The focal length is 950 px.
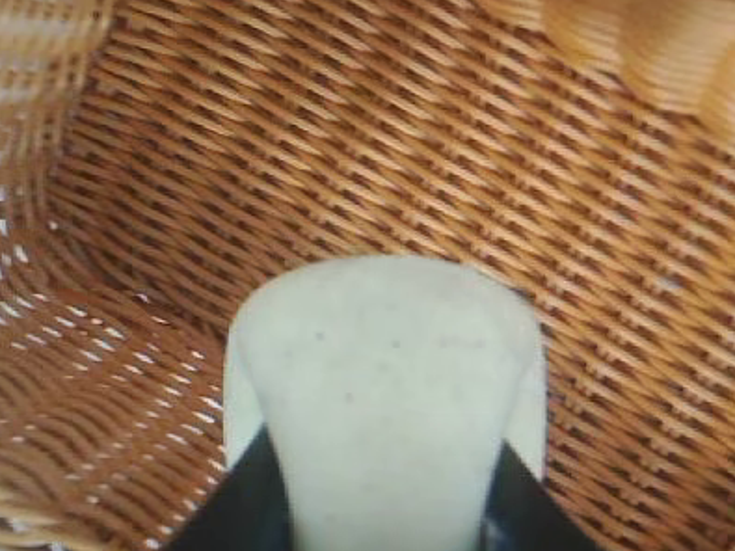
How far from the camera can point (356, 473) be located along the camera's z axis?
9.5cm

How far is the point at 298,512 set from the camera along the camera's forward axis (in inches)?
3.78

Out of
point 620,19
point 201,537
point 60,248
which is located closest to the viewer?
point 201,537

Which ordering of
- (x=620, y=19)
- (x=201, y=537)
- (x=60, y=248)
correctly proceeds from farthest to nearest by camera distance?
(x=60, y=248)
(x=620, y=19)
(x=201, y=537)

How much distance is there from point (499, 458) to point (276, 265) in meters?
0.17

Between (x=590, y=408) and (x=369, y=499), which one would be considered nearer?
(x=369, y=499)

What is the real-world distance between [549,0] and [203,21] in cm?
9.6

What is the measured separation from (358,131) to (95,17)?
81mm

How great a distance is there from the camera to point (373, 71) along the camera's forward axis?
256 mm

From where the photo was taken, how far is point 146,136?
27.1 cm

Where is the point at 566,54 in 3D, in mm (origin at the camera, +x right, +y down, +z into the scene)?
(51, -57, 244)

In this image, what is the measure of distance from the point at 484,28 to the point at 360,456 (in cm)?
17.5

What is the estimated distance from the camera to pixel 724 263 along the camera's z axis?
244 millimetres

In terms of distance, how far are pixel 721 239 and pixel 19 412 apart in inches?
7.05

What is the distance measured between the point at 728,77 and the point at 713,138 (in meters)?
0.03

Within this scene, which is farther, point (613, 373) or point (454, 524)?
point (613, 373)

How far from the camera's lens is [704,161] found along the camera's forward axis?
24.0 centimetres

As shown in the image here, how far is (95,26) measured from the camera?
0.27 metres

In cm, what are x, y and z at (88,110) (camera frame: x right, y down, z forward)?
(-8.0, -4.8, 27.5)

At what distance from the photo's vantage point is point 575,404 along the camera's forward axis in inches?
10.11

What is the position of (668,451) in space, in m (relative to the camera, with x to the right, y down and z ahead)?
(0.079, 0.046, 0.254)

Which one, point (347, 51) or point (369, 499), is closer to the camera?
point (369, 499)

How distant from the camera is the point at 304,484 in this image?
0.317 ft
